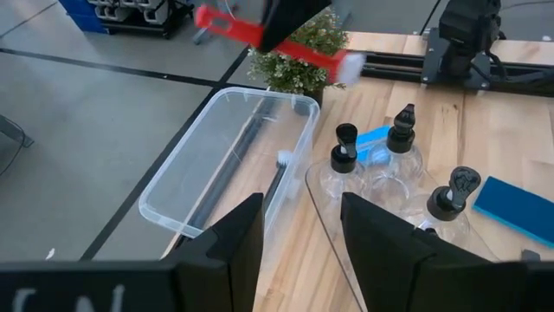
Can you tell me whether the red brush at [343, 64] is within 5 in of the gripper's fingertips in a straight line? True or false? false
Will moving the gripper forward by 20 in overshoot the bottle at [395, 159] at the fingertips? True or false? true
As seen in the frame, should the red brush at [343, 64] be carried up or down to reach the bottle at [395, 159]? down
